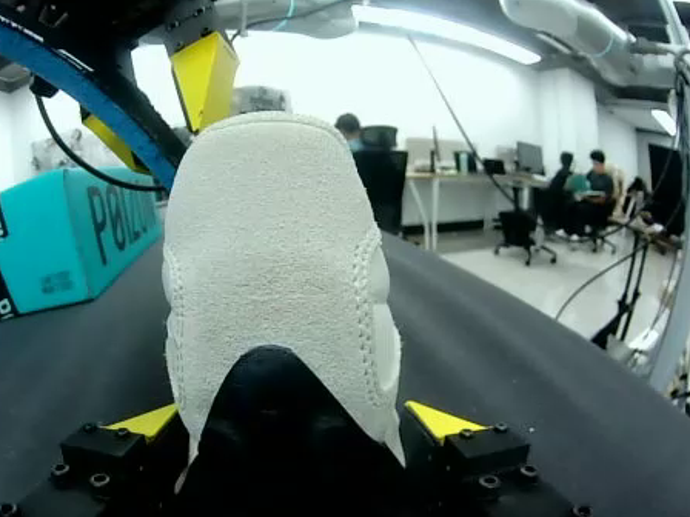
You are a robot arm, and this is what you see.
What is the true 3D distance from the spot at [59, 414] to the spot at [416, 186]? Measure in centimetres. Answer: 338.6 centimeters
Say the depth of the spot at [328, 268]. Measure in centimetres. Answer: 7.6 centimeters
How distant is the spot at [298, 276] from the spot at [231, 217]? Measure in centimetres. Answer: 2.2 centimeters
